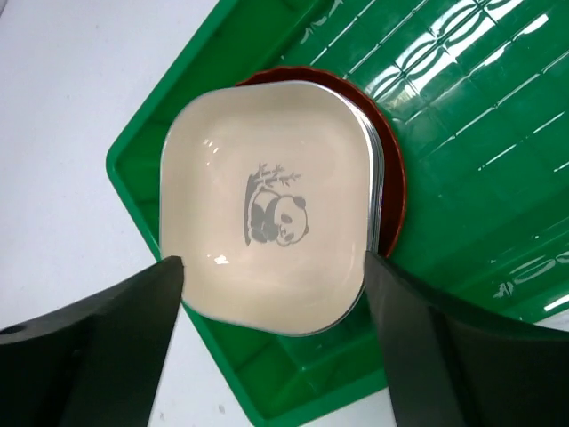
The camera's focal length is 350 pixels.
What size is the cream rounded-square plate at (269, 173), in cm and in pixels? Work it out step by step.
Physical size ≈ 14.5 cm
Opposite edges: (269, 84), (269, 330)
Size in the image = 330 − 84 = 246 px
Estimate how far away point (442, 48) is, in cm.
21.4
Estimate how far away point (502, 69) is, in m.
0.201
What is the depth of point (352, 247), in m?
0.197
